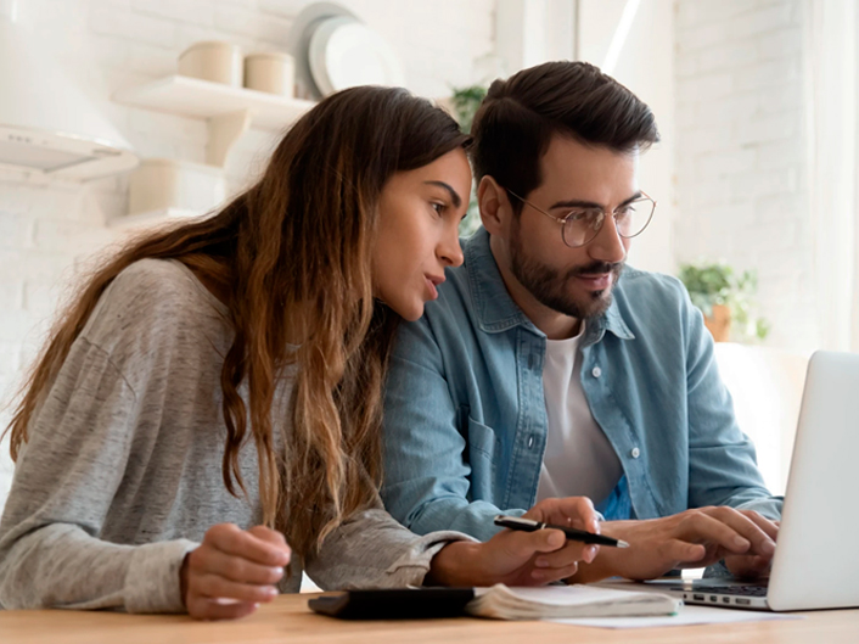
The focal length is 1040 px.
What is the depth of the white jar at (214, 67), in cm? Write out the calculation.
Edge pixels: (178, 57), (243, 72)
Real size parallel to the image plane ≈ 19.7 cm
Apparent size = √((243 - 178)² + (72 - 57)²) = 67 px
Depth = focal length × real size / apparent size = 1040 × 19.7 / 67 = 305.8 cm
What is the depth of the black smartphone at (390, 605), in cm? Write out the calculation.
Edge pixels: (307, 605), (472, 600)
Real size parallel to the image plane ≈ 13.8 cm
Apparent size = √((472 - 307)² + (605 - 600)²) = 165 px
Depth = focal length × real size / apparent size = 1040 × 13.8 / 165 = 87.0 cm
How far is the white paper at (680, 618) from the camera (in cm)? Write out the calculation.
Edge pixels: (551, 621), (801, 616)
Real size parallel to the image plane ≈ 22.1 cm
Apparent size = √((801 - 551)² + (621 - 616)²) = 250 px
Depth = focal length × real size / apparent size = 1040 × 22.1 / 250 = 91.9 cm
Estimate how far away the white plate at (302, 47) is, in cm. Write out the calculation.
Edge pixels: (339, 4), (298, 95)
Real size parallel to the image plane ≈ 32.9 cm
Apparent size = √((339 - 298)² + (95 - 4)²) = 100 px
Depth = focal length × real size / apparent size = 1040 × 32.9 / 100 = 342.2 cm
